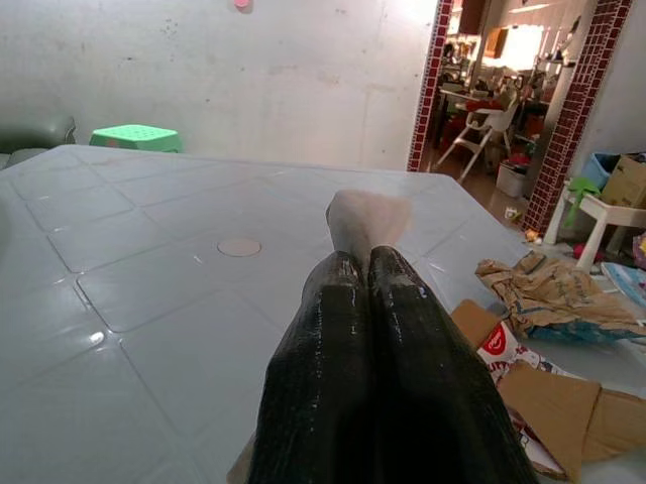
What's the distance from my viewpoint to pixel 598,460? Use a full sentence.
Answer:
The distance between the lens and pixel 598,460 is 26 cm.
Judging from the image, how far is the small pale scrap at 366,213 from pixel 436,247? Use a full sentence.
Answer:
The small pale scrap at 366,213 and pixel 436,247 sit about 44 cm from each other.
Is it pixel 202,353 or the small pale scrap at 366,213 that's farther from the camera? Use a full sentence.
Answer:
Measured from the camera, the farther of pixel 202,353 and the small pale scrap at 366,213 is pixel 202,353.
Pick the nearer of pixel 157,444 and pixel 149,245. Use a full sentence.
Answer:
Of pixel 157,444 and pixel 149,245, the lower depth value goes to pixel 157,444.
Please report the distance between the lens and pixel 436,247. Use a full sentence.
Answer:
Seen from the camera, pixel 436,247 lies at a depth of 53 cm.
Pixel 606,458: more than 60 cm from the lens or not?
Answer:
no
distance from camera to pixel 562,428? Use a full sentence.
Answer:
From where the picture was taken, pixel 562,428 is about 26 cm away.
